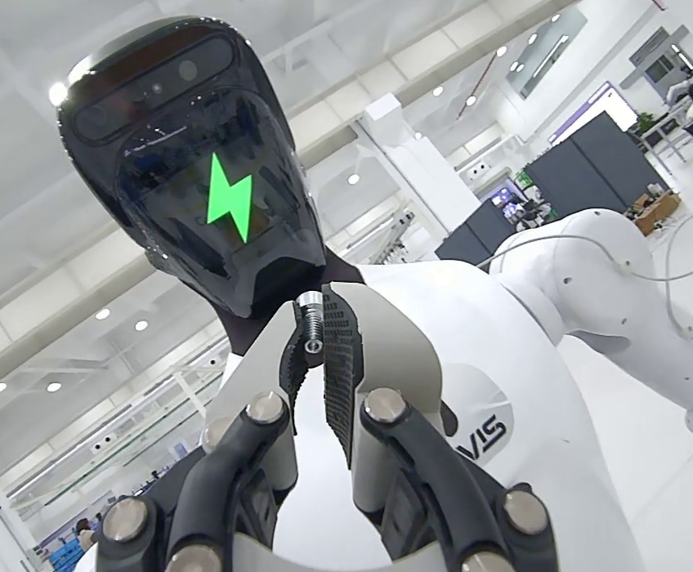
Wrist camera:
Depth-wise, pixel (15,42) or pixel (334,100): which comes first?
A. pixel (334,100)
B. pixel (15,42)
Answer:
B.
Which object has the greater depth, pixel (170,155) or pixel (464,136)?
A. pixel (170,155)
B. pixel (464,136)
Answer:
B.
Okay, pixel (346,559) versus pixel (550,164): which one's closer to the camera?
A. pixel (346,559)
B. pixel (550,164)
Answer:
A.
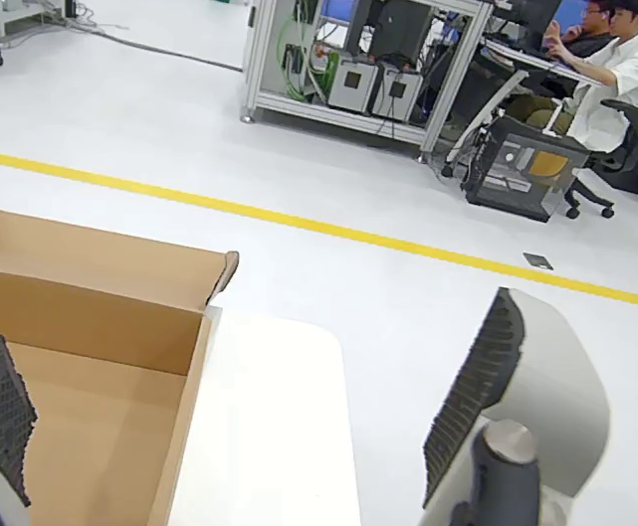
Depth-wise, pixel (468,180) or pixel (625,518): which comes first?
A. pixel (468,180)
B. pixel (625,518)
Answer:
B.
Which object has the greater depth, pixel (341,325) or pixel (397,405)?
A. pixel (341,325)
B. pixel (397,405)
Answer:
A.
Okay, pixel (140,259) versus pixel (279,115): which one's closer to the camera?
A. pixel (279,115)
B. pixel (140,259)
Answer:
B.
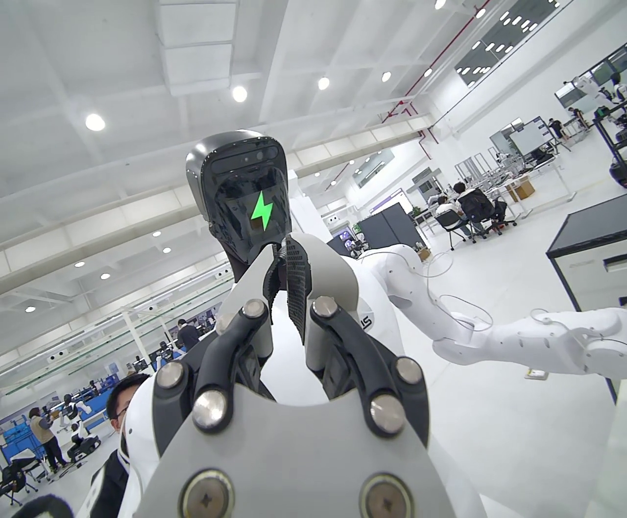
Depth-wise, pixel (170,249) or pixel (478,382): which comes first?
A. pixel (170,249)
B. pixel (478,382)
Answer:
B.
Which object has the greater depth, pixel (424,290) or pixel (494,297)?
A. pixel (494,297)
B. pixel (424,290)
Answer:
A.
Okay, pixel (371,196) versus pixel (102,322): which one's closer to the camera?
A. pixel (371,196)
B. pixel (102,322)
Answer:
B.
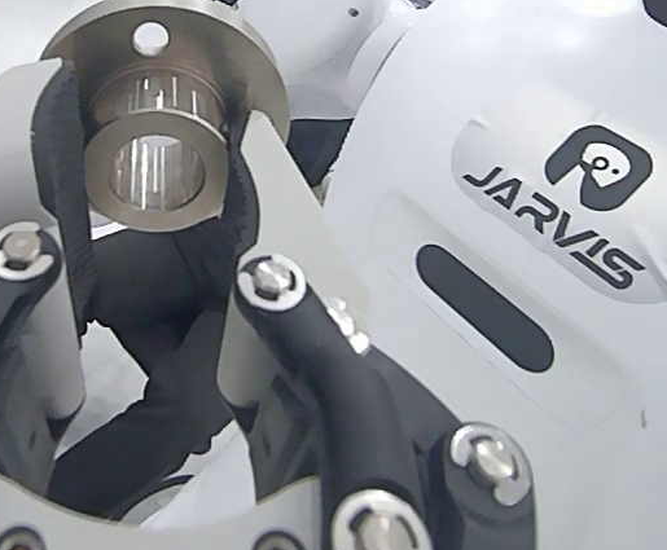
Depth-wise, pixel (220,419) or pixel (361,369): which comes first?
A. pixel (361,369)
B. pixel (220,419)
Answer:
A.
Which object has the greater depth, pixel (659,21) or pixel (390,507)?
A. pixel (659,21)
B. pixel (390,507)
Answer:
A.
